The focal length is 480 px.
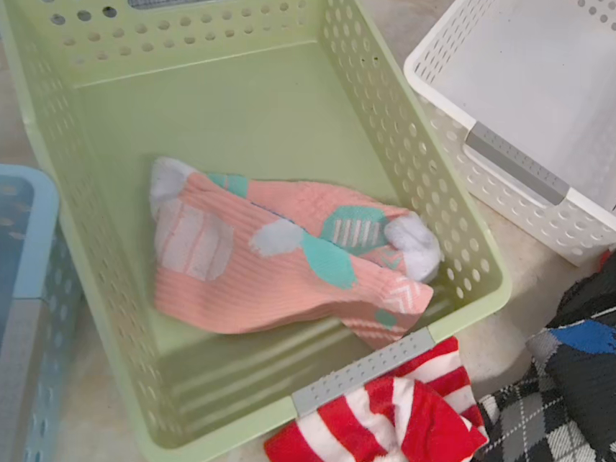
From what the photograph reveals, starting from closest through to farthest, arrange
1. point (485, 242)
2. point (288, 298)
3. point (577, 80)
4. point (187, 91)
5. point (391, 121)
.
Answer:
point (485, 242)
point (288, 298)
point (391, 121)
point (187, 91)
point (577, 80)

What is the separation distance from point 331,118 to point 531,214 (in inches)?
7.05

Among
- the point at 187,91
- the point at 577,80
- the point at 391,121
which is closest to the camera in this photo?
the point at 391,121

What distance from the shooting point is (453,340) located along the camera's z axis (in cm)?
32.9

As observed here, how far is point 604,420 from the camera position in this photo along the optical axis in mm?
261

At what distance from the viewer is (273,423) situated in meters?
0.24

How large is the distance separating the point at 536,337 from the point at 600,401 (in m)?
0.06

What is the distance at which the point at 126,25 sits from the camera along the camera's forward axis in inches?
15.04

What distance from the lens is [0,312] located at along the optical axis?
34.1 cm

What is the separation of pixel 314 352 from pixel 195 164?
155 mm

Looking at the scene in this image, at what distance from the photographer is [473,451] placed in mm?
282

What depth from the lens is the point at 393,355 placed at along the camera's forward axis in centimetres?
25.5

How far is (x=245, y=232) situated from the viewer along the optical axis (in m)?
0.32

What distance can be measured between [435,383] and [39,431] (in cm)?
21.8

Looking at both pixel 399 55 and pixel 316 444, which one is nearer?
pixel 316 444

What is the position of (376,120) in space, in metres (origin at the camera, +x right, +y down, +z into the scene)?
(0.055, -0.081, 0.382)

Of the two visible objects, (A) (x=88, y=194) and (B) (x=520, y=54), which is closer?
(A) (x=88, y=194)

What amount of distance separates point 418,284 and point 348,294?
4.5 centimetres

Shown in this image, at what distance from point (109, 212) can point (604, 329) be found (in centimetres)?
33.5

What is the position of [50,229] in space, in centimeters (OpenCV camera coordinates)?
(-11.7, 0.0, 27.6)

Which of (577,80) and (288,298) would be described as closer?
(288,298)

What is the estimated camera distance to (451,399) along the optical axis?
12.21 inches

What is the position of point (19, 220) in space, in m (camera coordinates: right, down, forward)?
(-0.151, -0.005, 0.325)
